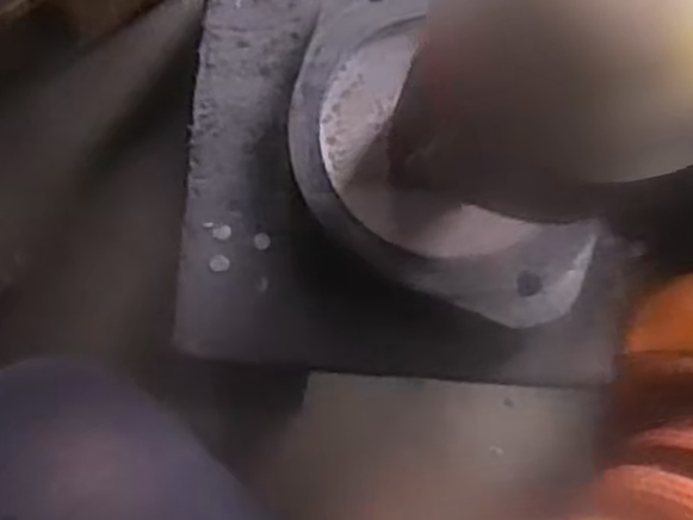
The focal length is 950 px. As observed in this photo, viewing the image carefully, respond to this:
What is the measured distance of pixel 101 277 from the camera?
27.12 inches

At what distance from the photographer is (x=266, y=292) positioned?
40.6 centimetres

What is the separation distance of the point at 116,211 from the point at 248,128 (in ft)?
1.030

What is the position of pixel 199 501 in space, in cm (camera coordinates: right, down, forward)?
(-4.0, 6.6, 26.2)

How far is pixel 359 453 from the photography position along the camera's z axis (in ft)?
2.193

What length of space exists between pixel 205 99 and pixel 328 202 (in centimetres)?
7.9

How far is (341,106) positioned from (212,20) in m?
0.078

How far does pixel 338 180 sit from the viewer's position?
40.0cm

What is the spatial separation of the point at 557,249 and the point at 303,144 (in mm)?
114

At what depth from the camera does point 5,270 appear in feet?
2.213

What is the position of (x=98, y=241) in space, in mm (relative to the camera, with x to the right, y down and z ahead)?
(-185, -14, 696)

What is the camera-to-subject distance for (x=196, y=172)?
1.365 ft

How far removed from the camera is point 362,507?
0.664 meters

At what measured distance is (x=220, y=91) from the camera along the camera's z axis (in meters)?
0.421

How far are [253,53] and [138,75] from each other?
1.051ft

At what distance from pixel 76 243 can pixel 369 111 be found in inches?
14.08

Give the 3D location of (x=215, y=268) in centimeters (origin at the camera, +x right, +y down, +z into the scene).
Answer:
(-5.7, 0.4, 40.7)

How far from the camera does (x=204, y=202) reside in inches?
16.23
